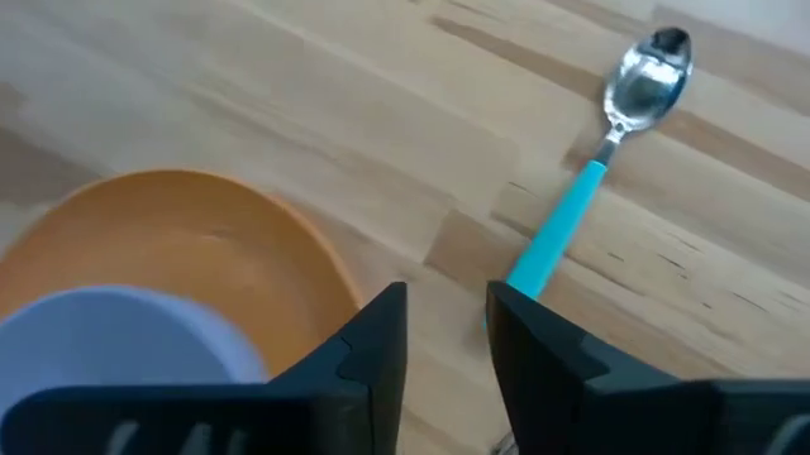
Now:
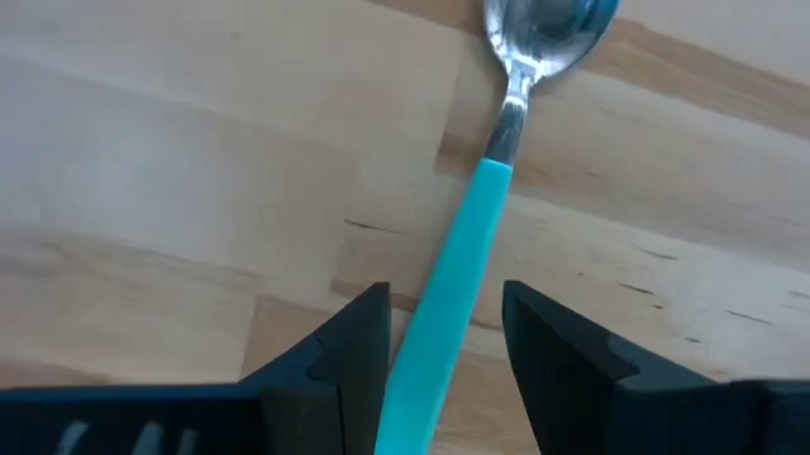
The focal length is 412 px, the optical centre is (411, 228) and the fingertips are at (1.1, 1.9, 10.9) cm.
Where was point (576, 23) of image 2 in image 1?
[656, 101]
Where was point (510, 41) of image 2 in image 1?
[615, 105]
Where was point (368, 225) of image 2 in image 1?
[518, 185]
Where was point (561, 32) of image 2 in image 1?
[646, 104]
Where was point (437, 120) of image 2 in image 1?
[567, 141]
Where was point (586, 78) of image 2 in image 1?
[660, 137]
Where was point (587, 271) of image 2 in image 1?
[640, 243]
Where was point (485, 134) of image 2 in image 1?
[593, 154]
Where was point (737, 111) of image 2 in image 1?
[753, 173]
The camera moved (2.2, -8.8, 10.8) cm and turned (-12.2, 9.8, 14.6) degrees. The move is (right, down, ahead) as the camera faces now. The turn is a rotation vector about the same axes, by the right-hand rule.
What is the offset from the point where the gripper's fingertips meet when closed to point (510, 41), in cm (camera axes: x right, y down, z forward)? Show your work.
Match in image 1: (615, 105)
Lens distortion: small
With the camera's turn undone = (615, 105) rotated by (12.2, -9.8, -14.6) degrees = (500, -29)
Shift in y = -29 − 41 = -70 px
Pixels from centre = -29 − 228 = -257 px
Depth = (focal length × move down − pixels from centre × move ahead) ÷ shift = (412 × (-8.8) − (-257) × 10.8) ÷ (-70) = (-3625.6 − (-2775.6)) ÷ (-70) = -850 ÷ (-70) = 12.1 cm
Right of the camera = (x − centre x) × depth ÷ focal length = (510 − 411) × 12.1 ÷ 412 = 2.9 cm
Down from the camera = (y − centre y) × depth ÷ focal length = (41 − 228) × 12.1 ÷ 412 = -5.5 cm
Offset = (right, down, depth) − fingertips = (2.9, -5.5, 12.1) − (1.1, 1.9, 10.9) = (1.8, -7.4, 1.2) cm
If I closed now, would that point be between the fingertips? no
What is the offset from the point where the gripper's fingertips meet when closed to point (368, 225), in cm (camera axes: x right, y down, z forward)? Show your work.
Match in image 1: (518, 185)
Lens distortion: small
With the camera's turn undone = (518, 185) rotated by (12.2, -9.8, -14.6) degrees = (424, 78)
Shift in y = 78 − 225 = -147 px
Pixels from centre = 78 − 228 = -150 px
Depth = (focal length × move down − pixels from centre × move ahead) ÷ shift = (412 × (-8.8) − (-150) × 10.8) ÷ (-147) = (-3625.6 − (-1620)) ÷ (-147) = -2005.6 ÷ (-147) = 13.6 cm
Right of the camera = (x − centre x) × depth ÷ focal length = (368 − 411) × 13.6 ÷ 412 = -1.4 cm
Down from the camera = (y − centre y) × depth ÷ focal length = (225 − 228) × 13.6 ÷ 412 = -0.1 cm
Offset = (right, down, depth) − fingertips = (-1.4, -0.1, 13.6) − (1.1, 1.9, 10.9) = (-2.5, -2.0, 2.7) cm
If I closed now, would that point be between the fingertips? no
